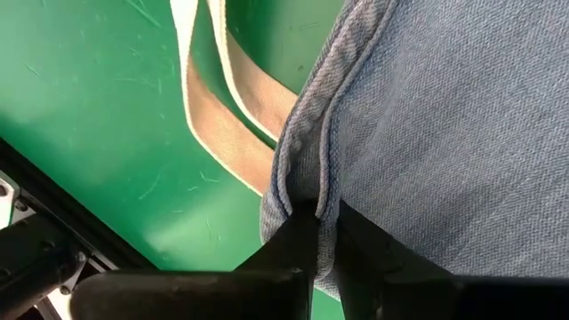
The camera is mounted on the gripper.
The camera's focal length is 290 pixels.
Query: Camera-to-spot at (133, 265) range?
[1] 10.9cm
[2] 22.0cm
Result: 2
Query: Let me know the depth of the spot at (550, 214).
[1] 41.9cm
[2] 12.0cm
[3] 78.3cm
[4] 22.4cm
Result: 2
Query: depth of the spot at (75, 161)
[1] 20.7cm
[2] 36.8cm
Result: 1
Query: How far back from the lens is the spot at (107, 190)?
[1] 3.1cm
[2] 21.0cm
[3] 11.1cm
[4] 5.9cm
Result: 2
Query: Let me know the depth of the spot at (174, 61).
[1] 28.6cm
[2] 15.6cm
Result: 2
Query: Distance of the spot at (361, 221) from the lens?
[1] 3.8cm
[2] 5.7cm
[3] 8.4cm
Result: 3
